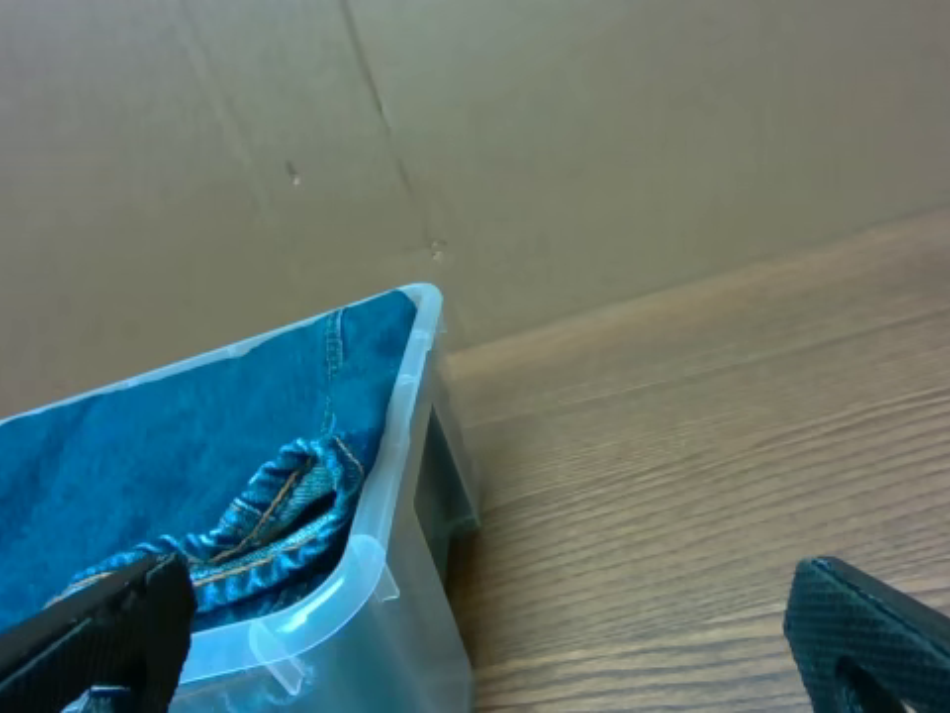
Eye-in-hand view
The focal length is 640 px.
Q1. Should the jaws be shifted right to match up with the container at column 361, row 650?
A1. No

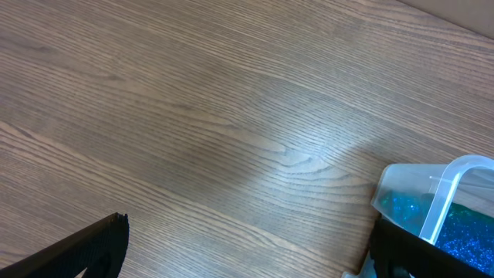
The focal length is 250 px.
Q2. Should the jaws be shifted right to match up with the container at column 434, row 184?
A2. Yes

